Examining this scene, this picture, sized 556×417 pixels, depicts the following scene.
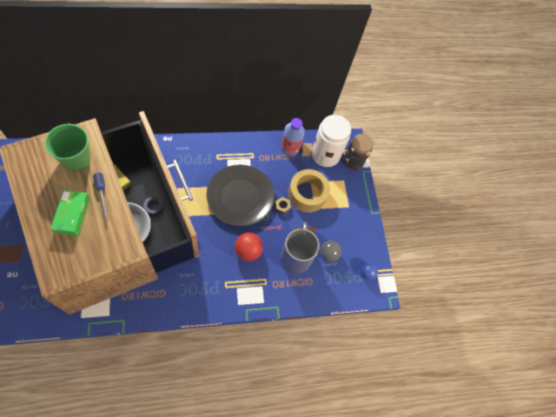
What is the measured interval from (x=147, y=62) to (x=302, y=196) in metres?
0.645

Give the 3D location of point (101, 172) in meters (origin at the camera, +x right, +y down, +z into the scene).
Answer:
(-0.411, -0.084, 1.077)

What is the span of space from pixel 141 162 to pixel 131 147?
49 millimetres

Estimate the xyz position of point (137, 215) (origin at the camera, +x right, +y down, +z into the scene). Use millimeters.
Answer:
(-366, 19, 1207)

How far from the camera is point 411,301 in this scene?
191.1cm

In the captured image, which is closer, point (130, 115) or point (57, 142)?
point (57, 142)

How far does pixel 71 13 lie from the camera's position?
4.002 feet

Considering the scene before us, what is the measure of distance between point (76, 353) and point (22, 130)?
826mm

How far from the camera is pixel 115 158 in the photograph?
4.189 feet

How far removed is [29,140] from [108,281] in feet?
1.275

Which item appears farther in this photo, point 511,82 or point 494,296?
point 511,82

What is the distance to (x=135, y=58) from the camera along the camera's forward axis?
139.5 cm

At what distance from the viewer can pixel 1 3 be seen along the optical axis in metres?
1.179

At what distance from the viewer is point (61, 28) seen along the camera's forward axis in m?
1.260

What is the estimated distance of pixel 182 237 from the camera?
1206 mm

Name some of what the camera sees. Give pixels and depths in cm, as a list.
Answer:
- box [70, 213]: 100.0 cm
- plate [240, 195]: 128.3 cm

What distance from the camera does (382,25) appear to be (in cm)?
253.8

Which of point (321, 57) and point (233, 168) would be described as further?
point (321, 57)
